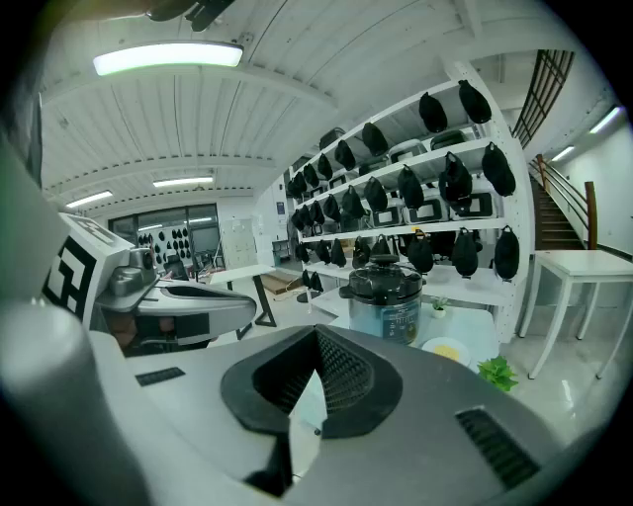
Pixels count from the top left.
Question: Less than 30 ft between the lens and the spot at pixel (238, 229)?
Answer: yes

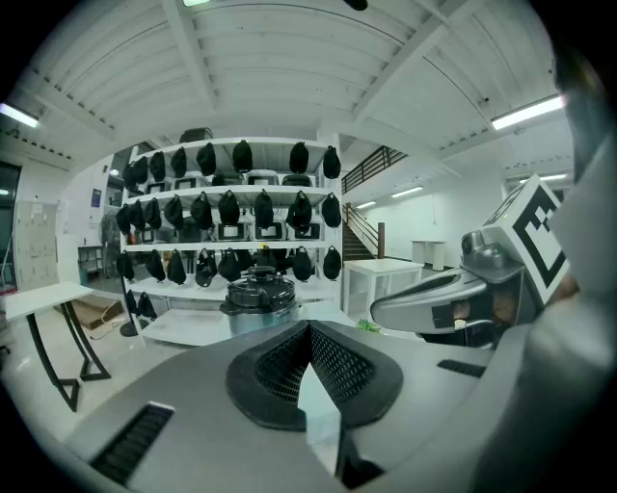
Question: Less than 0.7 ft between the lens and the cooker @ (258, 301)?
Answer: no

